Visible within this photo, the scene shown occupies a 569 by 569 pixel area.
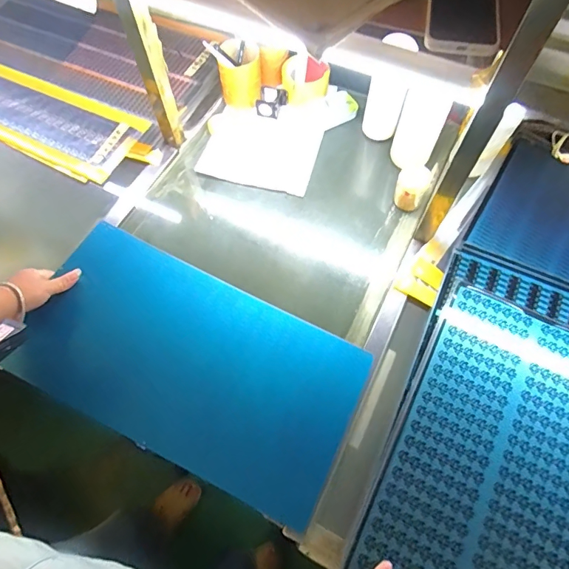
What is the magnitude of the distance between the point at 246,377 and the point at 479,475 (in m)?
0.35

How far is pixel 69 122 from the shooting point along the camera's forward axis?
845 millimetres

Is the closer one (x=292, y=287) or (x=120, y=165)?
(x=292, y=287)

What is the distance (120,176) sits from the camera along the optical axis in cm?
79.4

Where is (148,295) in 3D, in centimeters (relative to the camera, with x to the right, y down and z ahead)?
(-21.0, 1.8, 64.1)

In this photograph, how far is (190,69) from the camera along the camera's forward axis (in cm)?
91.4

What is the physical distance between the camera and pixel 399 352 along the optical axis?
640 mm

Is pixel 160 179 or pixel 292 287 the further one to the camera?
pixel 160 179

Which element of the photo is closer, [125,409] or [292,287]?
[125,409]

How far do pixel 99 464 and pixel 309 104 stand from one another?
1112 mm

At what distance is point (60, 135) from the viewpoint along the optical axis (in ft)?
2.73

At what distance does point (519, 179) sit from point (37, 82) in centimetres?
99.2

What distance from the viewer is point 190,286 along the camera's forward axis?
25.58 inches

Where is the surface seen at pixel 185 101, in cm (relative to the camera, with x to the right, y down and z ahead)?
(-20.8, -38.6, 87.4)

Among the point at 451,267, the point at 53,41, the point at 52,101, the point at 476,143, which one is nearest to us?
the point at 476,143

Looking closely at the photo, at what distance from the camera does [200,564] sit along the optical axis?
3.625 feet

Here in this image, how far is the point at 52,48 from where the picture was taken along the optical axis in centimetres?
95.9

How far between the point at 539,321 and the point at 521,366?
0.08 meters

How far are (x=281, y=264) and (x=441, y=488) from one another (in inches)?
16.06

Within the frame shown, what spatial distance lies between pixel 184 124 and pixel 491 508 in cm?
83.4

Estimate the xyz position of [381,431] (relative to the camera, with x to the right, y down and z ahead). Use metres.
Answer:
(0.137, 0.208, 0.584)

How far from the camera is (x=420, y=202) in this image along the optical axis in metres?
0.73

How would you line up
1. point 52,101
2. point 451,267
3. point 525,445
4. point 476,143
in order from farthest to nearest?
point 52,101
point 451,267
point 525,445
point 476,143
